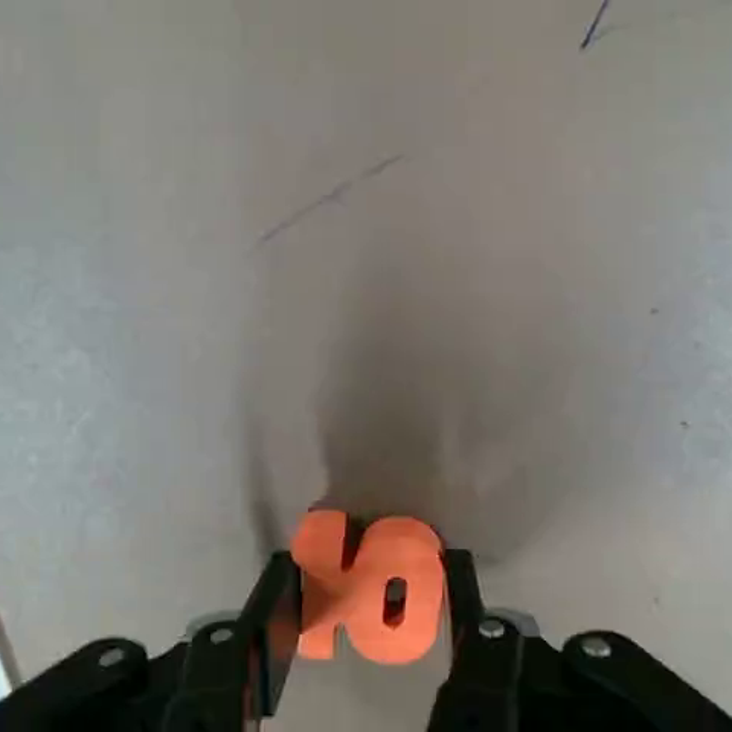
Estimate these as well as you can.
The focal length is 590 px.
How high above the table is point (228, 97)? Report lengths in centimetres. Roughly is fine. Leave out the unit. 0
